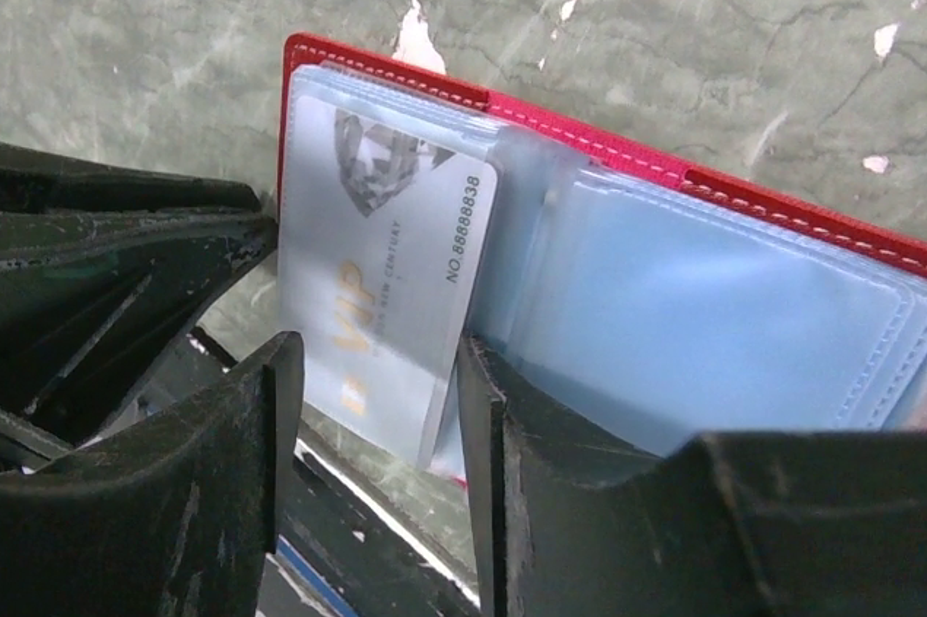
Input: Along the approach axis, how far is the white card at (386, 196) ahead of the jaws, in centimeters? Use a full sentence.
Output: Measured along the approach axis, the fingertips are short of the white card at (386, 196) by 2 centimeters.
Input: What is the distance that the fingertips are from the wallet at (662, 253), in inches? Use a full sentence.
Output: The Euclidean distance from the gripper fingertips to the wallet at (662, 253) is 3 inches.
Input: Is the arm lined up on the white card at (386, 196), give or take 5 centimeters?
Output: yes
